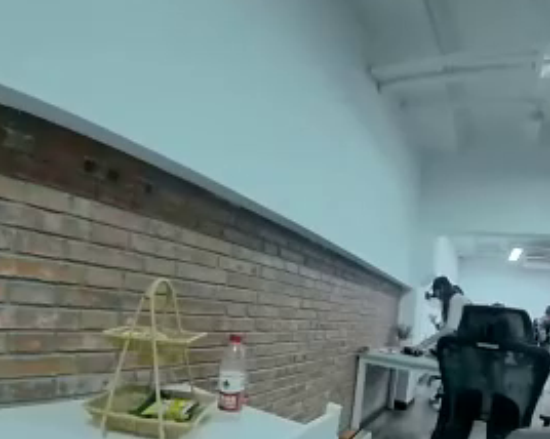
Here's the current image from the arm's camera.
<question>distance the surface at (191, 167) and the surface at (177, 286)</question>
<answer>38.7 centimetres.</answer>
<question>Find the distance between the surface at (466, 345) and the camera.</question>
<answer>110.7 centimetres.</answer>
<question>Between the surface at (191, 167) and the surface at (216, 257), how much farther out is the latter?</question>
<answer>21.4 centimetres.</answer>
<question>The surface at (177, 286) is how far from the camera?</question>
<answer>102.6 centimetres.</answer>
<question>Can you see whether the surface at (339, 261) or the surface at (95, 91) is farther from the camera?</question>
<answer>The surface at (339, 261).</answer>
